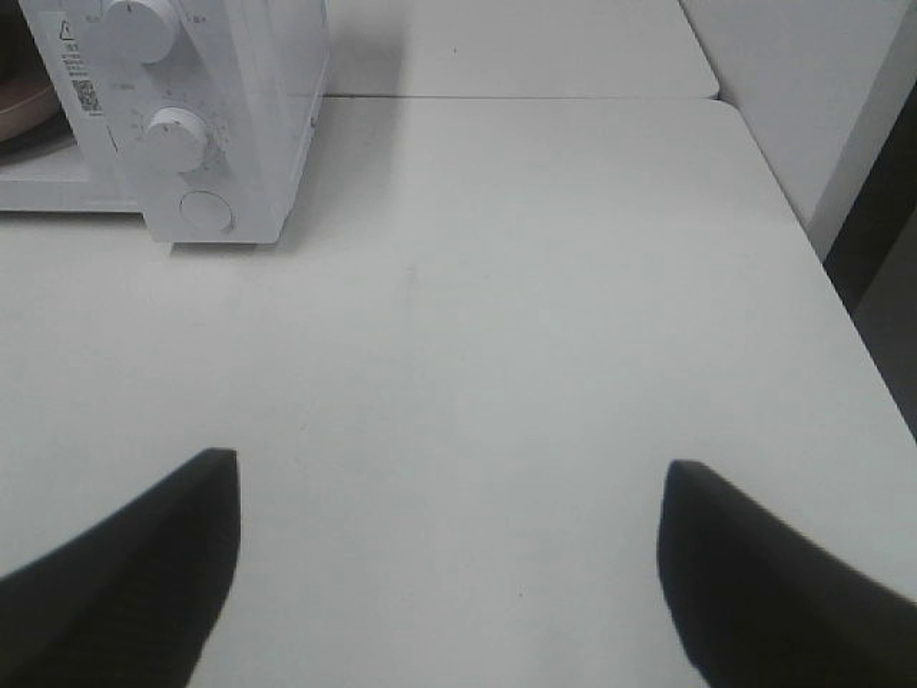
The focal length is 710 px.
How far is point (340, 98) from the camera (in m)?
0.70
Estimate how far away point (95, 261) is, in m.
0.53
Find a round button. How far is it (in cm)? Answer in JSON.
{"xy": [141, 27], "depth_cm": 39.5}
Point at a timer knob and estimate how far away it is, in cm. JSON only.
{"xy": [176, 136], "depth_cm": 44.4}
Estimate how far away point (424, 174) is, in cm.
61.5
